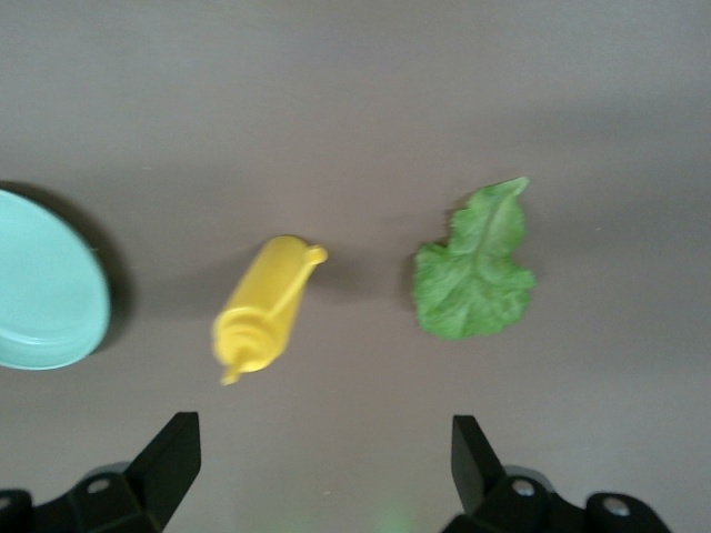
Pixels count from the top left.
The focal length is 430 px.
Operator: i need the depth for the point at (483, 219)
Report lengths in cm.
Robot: Close to 37.7cm.
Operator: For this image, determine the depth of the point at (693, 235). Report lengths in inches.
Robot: About 15.5in from the camera.
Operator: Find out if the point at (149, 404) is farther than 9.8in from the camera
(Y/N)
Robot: Y
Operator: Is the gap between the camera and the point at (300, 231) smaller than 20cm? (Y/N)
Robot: N
